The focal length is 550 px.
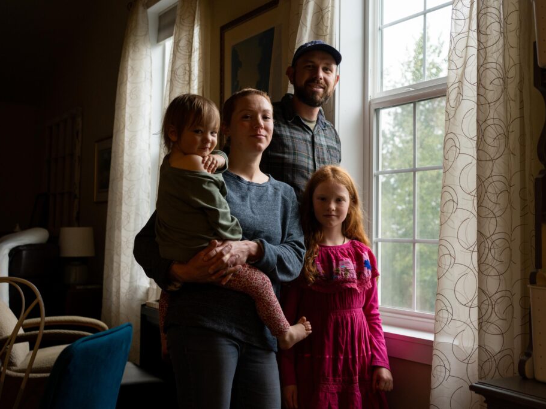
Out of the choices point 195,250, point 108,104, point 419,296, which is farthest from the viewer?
point 108,104

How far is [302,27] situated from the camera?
2.51 metres

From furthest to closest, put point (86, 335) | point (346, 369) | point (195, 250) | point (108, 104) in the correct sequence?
1. point (108, 104)
2. point (86, 335)
3. point (346, 369)
4. point (195, 250)

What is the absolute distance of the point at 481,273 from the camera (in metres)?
1.68

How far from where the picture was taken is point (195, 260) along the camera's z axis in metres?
1.51

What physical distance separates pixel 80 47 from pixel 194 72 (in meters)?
3.01

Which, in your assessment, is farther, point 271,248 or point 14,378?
point 14,378

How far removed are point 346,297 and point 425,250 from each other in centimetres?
64

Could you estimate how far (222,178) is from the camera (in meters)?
1.57

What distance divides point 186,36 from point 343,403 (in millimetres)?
2734

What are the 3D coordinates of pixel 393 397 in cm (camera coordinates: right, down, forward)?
(47, 75, 213)

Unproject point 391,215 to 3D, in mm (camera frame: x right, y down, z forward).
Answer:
(540, 49, 2485)

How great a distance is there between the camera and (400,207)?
2.44 meters

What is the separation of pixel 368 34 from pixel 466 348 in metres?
1.56

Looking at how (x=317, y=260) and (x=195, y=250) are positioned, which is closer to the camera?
(x=195, y=250)

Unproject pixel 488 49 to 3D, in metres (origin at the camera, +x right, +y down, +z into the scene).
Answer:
(0.69, -0.49, 1.73)

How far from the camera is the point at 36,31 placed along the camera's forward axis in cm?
616

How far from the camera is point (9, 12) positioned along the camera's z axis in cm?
580

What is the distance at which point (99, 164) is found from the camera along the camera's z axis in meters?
5.24

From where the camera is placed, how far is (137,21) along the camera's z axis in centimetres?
442

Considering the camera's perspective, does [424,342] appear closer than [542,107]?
No

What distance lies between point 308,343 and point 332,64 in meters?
1.05

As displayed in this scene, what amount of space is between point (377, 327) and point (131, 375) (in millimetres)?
1874
